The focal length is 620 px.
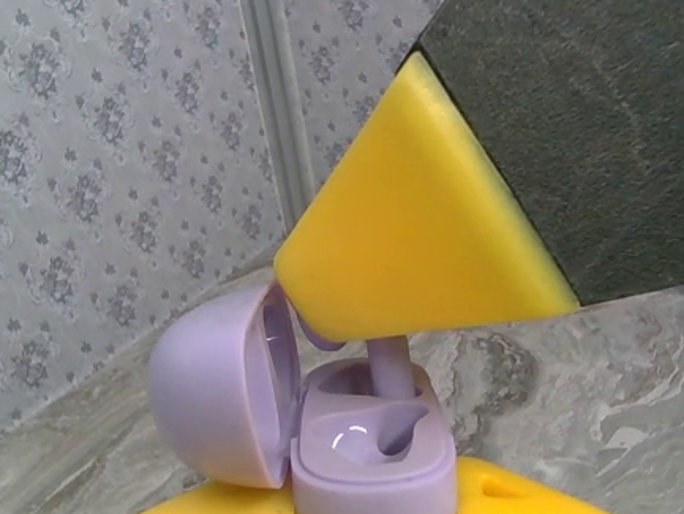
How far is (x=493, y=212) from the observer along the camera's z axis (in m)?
0.070

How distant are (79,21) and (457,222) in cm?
66.0

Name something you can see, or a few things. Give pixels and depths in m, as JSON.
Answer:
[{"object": "lavender charging case", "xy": [372, 508], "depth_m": 0.066}]

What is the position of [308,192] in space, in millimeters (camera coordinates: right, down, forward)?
(-48, -95, 919)

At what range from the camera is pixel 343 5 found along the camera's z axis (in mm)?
764

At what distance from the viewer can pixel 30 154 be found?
23.63 inches

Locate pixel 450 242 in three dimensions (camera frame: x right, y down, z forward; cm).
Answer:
(1.3, -0.2, 7.4)

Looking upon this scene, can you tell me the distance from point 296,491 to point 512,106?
0.050 m

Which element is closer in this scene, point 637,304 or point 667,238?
point 667,238

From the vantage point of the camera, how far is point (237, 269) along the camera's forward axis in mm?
851

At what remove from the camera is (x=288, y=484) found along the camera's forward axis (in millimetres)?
76

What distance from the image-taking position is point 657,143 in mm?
69

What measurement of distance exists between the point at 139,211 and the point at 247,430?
68.5 centimetres

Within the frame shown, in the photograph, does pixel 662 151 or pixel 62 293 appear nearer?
pixel 662 151

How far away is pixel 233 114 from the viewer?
2.692ft

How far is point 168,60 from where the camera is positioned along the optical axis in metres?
0.721

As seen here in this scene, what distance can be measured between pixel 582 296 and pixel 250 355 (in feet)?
0.127

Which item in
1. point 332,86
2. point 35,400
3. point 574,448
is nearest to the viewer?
point 574,448
